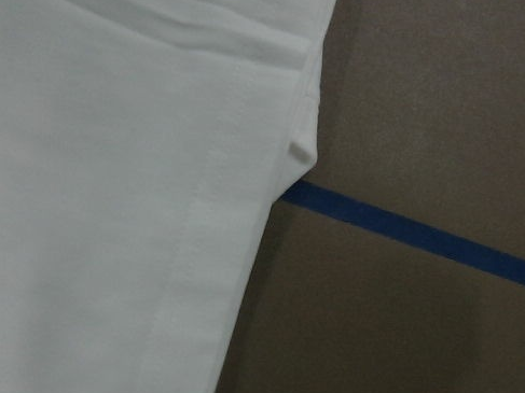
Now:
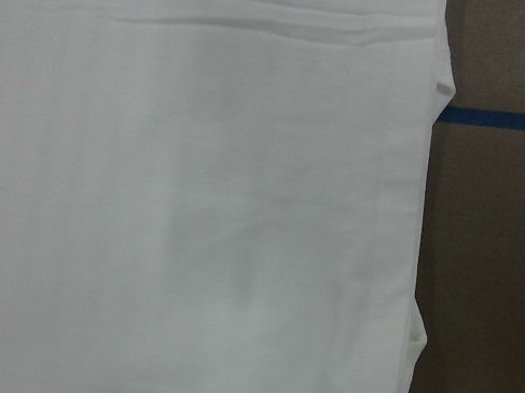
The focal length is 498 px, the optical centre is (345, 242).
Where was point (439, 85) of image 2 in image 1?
[293, 146]
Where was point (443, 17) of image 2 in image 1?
[320, 46]
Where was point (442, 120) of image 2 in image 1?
[289, 199]
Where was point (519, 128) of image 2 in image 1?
[394, 237]
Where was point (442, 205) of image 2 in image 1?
[261, 332]
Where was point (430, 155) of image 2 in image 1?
[258, 250]
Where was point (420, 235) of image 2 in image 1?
[216, 376]
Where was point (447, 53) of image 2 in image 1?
[316, 100]
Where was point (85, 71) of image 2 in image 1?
out of view
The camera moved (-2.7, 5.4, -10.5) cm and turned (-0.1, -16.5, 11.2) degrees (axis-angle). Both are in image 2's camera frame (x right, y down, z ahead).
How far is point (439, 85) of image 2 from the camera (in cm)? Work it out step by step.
Match in image 1: (293, 146)
Lens distortion: small
Corrected for the turn = (293, 146) rotated by (0.1, 16.5, -11.2) degrees = (419, 142)
Disparity in y = 142 - 85 = 57 px
Pixels from centre = 142 - 242 = -100 px
Depth = (focal length · move down - pixels from centre · move ahead) / disparity = (498 · 5.4 - (-100) · (-10.5)) / 57 = (2689.2 - 1050) / 57 = 1639.2 / 57 = 28.8 cm
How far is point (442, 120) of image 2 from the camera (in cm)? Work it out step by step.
Match in image 1: (289, 199)
Lens distortion: small
Corrected for the turn = (289, 199) rotated by (0.1, 16.5, -11.2) degrees = (425, 195)
Disparity in y = 195 - 120 = 75 px
Pixels from centre = 195 - 242 = -47 px
Depth = (focal length · move down - pixels from centre · move ahead) / disparity = (498 · 5.4 - (-47) · (-10.5)) / 75 = (2689.2 - 493.5) / 75 = 2195.7 / 75 = 29.3 cm
